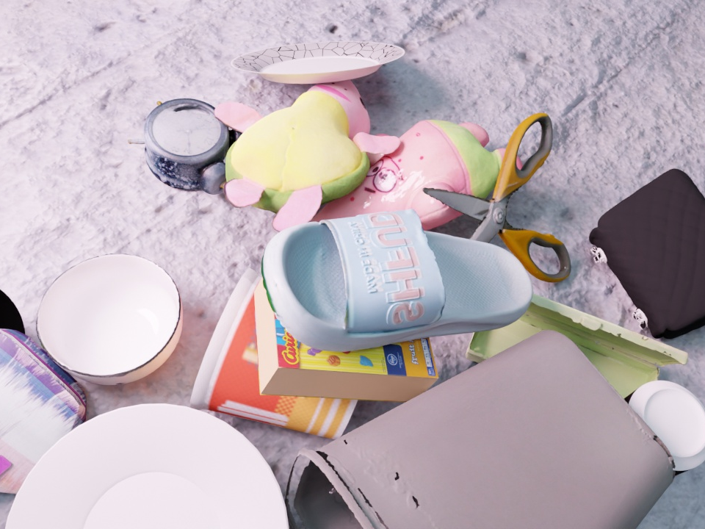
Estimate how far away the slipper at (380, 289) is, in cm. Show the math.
Opposite edges: (268, 301), (521, 265)
Real size across the view ≈ 19.5 cm
Size in pixels = √((521 - 268)² + (301 - 265)²) = 256 px
Focal length ≈ 670 px
Distance from the camera = focal length × real size / size in pixels = 670 × 19.5 / 256 = 51.0 cm
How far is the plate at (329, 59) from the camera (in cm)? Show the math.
Opposite edges: (233, 65), (404, 54)
Real size across the view ≈ 18.9 cm
Size in pixels = √((404 - 233)² + (65 - 54)²) = 171 px
Distance from the camera = focal length × real size / size in pixels = 670 × 18.9 / 171 = 74.1 cm
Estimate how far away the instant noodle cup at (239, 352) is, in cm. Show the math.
Opposite edges: (206, 348), (356, 404)
Real size across the view ≈ 13.6 cm
Size in pixels = √((356 - 206)² + (404 - 348)²) = 160 px
Distance from the camera = focal length × real size / size in pixels = 670 × 13.6 / 160 = 57.0 cm
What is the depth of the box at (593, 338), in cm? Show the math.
Opposite edges: (473, 333), (658, 378)
Real size across the view ≈ 18.2 cm
Size in pixels = √((658 - 473)² + (378 - 333)²) = 190 px
Distance from the camera = focal length × real size / size in pixels = 670 × 18.2 / 190 = 64.2 cm
